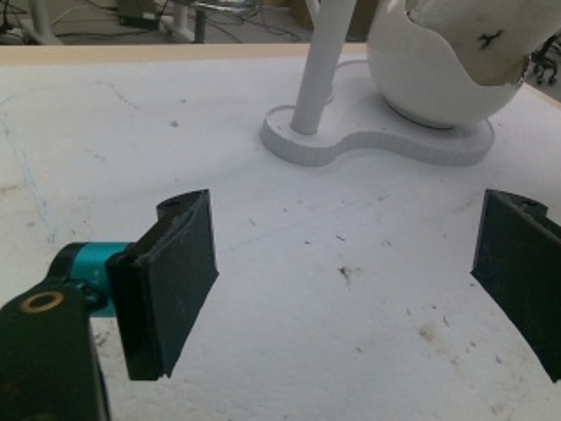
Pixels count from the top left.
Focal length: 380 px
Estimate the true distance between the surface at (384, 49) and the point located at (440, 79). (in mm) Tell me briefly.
Around 51 millimeters, point to point.
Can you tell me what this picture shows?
Two dark gripper fingers reach over a scuffed white tabletop, with a rounded white object and a white post on a curved base near the far edge.
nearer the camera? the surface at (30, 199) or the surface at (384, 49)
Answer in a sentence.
That's the surface at (30, 199).
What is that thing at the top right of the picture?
It's a rounded, glossy white object with a wavy-edged opening, sitting on a white base.
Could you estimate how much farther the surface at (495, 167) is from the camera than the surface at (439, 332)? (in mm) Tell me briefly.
Roughly 144 millimeters.
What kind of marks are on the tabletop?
It has scattered dark specks, brownish smudges and faint bluish streaks.
